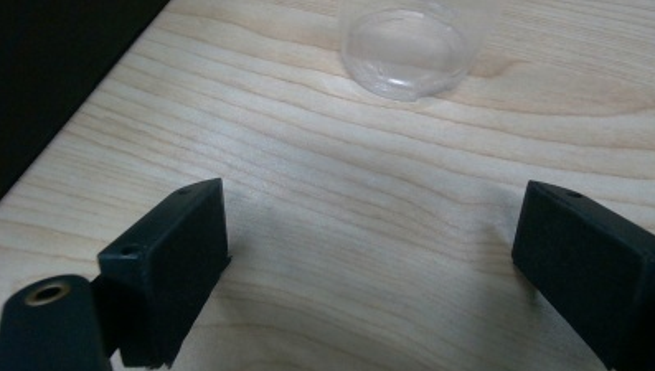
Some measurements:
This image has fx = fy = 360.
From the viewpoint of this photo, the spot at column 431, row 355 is 9 centimeters away.
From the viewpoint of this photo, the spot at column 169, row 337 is 6 centimeters away.
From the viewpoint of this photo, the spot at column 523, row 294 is 9 centimeters away.
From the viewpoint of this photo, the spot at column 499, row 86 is 13 centimeters away.
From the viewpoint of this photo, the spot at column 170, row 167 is 12 centimeters away.
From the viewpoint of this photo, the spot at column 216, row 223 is 8 centimeters away.
